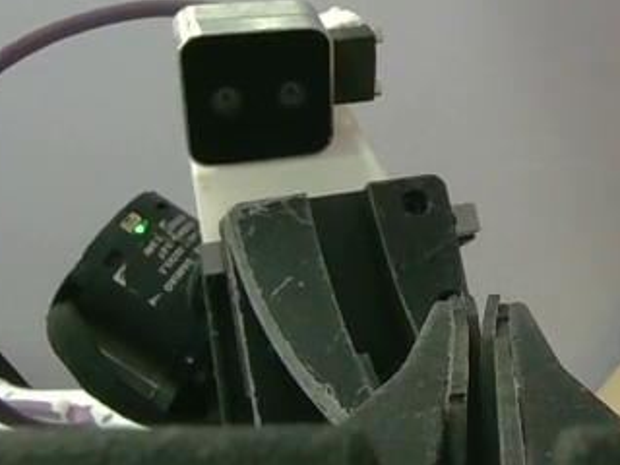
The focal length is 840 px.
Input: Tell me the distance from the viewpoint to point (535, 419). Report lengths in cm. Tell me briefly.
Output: It's 8.5 cm away.
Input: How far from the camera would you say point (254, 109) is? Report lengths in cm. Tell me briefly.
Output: About 24.6 cm.
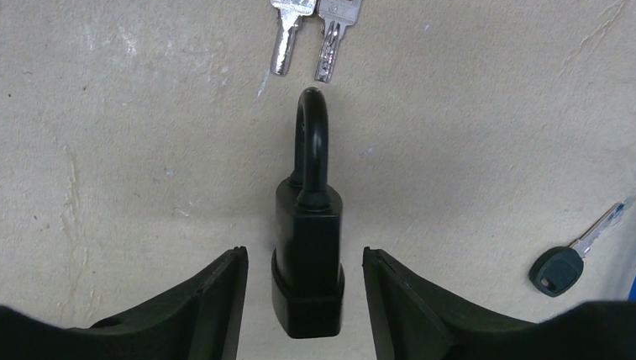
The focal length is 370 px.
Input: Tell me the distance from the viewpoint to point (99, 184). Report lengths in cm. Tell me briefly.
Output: It's 16.2 cm away.
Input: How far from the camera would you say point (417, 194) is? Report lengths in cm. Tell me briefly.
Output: About 18.3 cm.
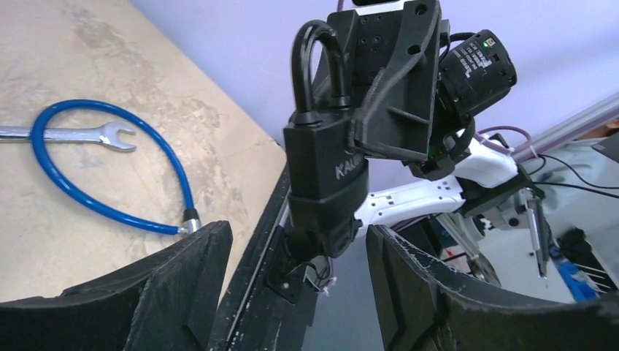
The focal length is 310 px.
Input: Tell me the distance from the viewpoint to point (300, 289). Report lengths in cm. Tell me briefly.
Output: It's 54.2 cm away.
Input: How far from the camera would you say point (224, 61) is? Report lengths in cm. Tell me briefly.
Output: About 70.8 cm.
